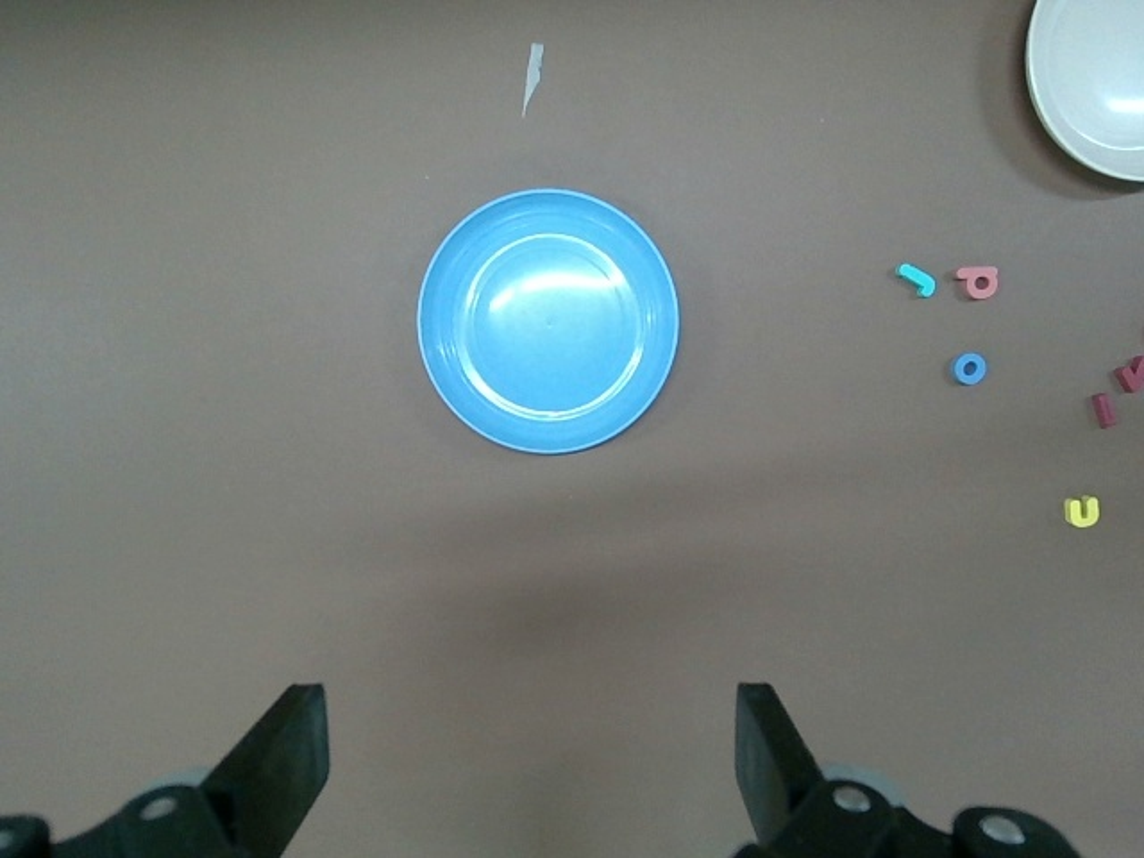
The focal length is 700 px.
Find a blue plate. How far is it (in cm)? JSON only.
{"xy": [549, 308], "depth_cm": 53.9}
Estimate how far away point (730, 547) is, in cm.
57.0
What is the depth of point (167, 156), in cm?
53.1
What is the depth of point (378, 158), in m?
0.532
